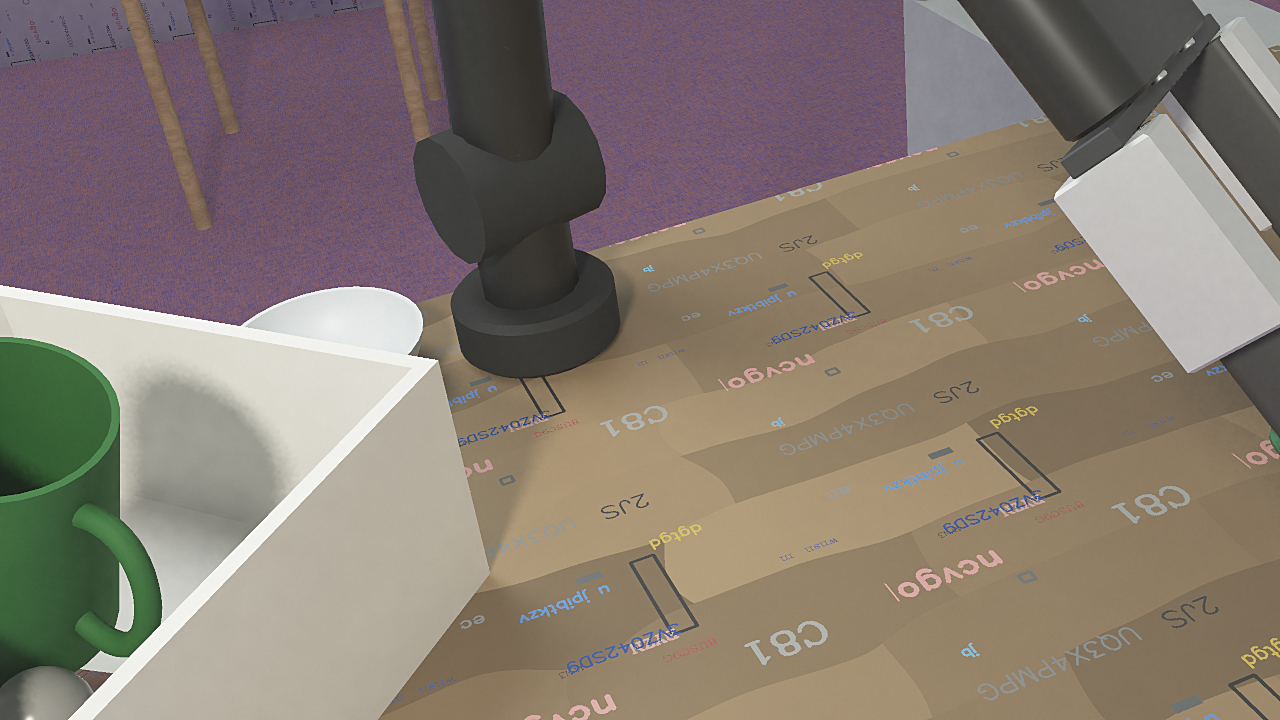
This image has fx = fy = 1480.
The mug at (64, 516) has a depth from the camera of 20.8 inches.
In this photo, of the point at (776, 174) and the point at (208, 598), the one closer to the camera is the point at (208, 598).
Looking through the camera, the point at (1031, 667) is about 23.5 inches away.
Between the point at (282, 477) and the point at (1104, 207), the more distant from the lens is the point at (282, 477).
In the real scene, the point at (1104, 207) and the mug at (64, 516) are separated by 14.7 inches, point to point.
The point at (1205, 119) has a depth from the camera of 17.2 inches.
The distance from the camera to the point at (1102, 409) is 28.8 inches.
